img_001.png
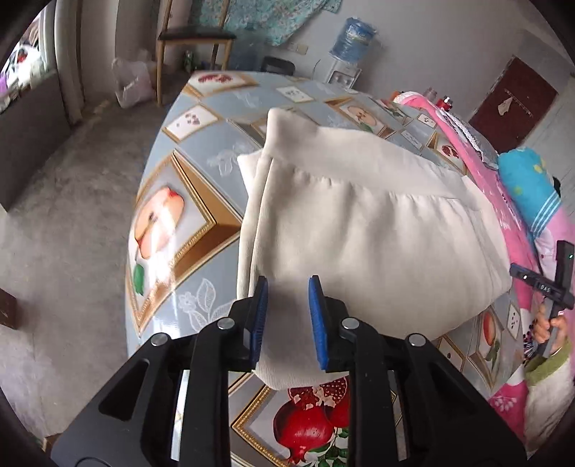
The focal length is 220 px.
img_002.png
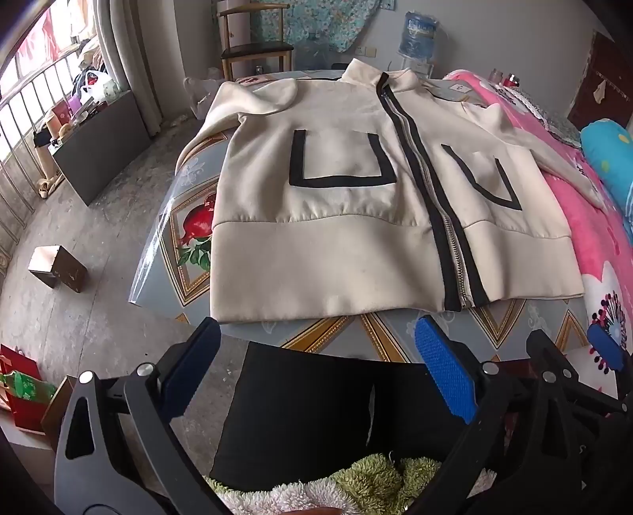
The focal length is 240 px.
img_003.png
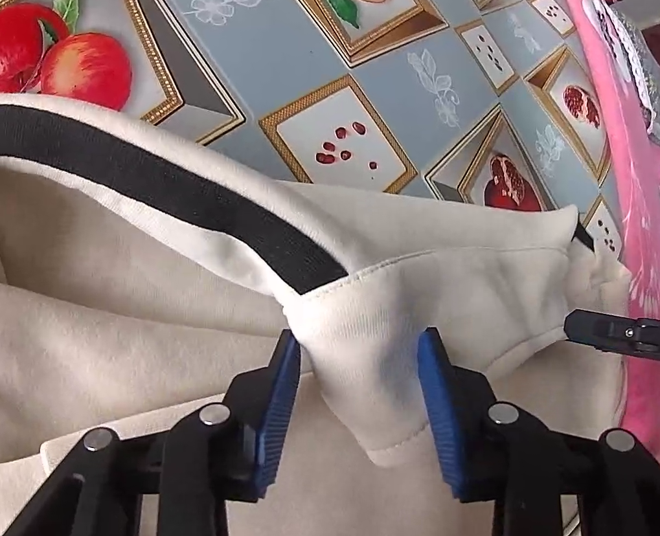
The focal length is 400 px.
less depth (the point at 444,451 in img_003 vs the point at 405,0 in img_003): The point at 444,451 in img_003
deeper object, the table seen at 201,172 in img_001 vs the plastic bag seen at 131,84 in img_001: The plastic bag
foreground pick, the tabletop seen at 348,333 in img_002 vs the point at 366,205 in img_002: The tabletop seen at 348,333 in img_002
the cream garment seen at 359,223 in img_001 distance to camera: 17.4 cm
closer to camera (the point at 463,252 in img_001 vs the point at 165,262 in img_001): The point at 165,262 in img_001
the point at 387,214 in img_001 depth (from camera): 19.1 cm
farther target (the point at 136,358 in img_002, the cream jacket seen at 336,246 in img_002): The point at 136,358 in img_002
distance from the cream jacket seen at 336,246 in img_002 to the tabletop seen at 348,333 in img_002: 7.4 cm
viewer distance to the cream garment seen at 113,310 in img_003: 11.9 cm
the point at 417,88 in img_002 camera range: 44.7 cm
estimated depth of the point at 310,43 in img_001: 135.3 cm
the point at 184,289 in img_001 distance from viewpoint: 14.0 cm
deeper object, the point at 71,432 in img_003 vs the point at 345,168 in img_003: The point at 345,168 in img_003
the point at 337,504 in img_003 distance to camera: 14.9 cm
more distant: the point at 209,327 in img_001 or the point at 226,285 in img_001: The point at 226,285 in img_001
